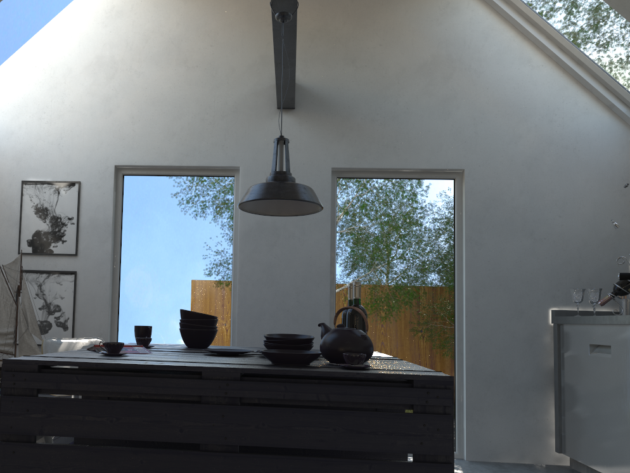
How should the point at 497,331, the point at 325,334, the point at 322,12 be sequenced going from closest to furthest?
the point at 325,334, the point at 497,331, the point at 322,12

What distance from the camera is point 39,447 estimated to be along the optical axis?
5.57 ft

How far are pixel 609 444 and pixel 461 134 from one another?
2.30 metres

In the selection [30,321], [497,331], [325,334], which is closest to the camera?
[325,334]

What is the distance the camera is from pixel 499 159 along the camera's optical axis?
14.3ft

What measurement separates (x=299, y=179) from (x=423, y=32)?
1468 millimetres

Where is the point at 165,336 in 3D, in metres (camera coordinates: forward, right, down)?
(4.13, -1.15, 0.77)

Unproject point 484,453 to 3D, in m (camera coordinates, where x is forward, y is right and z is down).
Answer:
(4.03, 1.19, 1.55)

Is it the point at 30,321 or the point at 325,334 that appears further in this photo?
the point at 30,321

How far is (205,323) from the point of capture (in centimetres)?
292

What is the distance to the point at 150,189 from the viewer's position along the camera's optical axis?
430 cm

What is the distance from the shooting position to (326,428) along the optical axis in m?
1.75

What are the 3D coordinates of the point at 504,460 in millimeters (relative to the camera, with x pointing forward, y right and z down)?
(4024, 1334, 1599)

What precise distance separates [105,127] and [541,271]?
3.44 metres

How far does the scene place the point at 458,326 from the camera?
13.8 feet

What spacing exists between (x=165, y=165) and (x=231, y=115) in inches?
25.3

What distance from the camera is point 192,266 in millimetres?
4225

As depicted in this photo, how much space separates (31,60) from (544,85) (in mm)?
3955

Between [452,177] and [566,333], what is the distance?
1358mm

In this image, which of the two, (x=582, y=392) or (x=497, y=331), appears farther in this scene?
(x=497, y=331)

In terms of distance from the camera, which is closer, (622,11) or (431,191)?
(622,11)

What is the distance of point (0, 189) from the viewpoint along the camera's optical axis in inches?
163

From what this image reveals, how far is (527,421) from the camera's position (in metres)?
4.07
